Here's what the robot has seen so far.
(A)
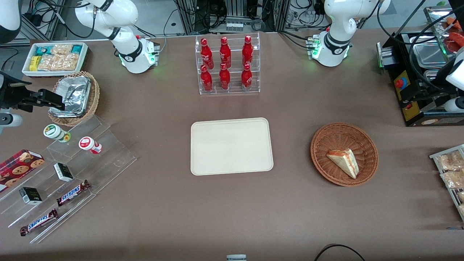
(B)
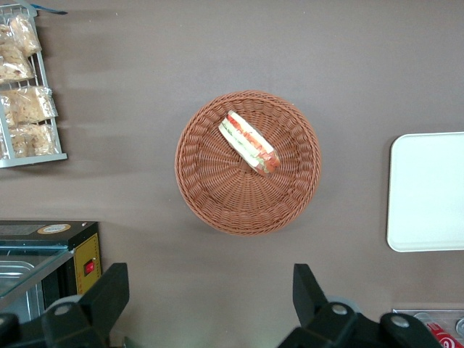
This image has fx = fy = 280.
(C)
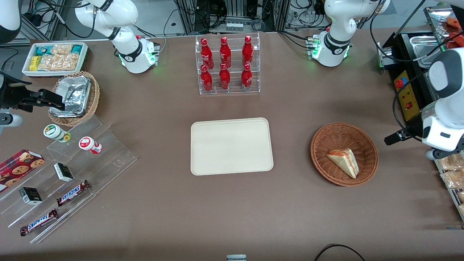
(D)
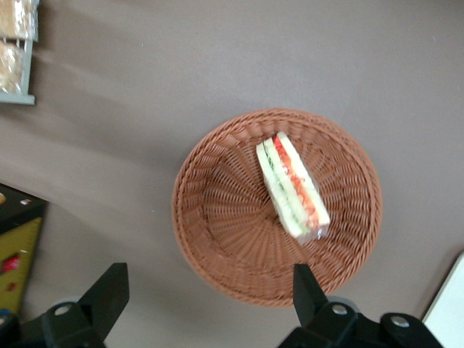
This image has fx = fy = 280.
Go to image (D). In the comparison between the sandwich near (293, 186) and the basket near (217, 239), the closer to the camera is the sandwich.
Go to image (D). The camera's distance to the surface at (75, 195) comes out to 46.3 cm.
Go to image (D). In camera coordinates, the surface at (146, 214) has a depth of 46.4 cm.
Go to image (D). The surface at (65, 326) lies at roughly 9.5 cm from the camera.
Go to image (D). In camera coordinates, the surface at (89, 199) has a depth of 46.3 cm.
